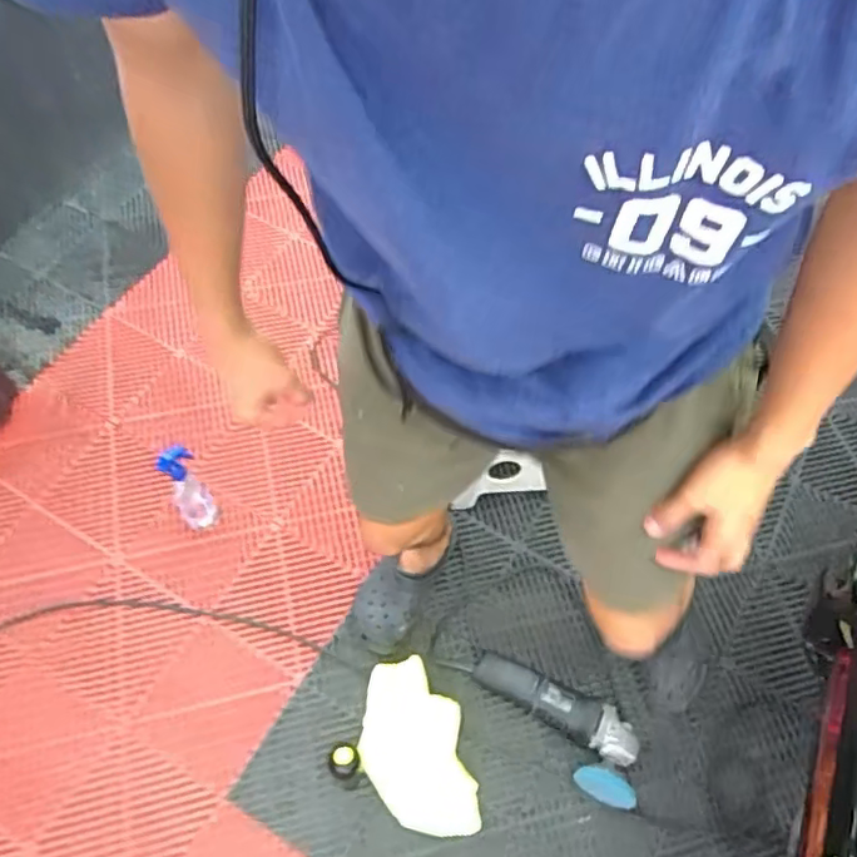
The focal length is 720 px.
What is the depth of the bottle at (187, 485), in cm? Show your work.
Edges: (167, 448), (207, 528)
Actual size ~ 14.9 cm
Size in pixels = sqrt((207 - 167)**2 + (528 - 448)**2) = 89 px
Distance = focal length * actual size / size in pixels = 720 * 14.9 / 89 = 120.5 cm
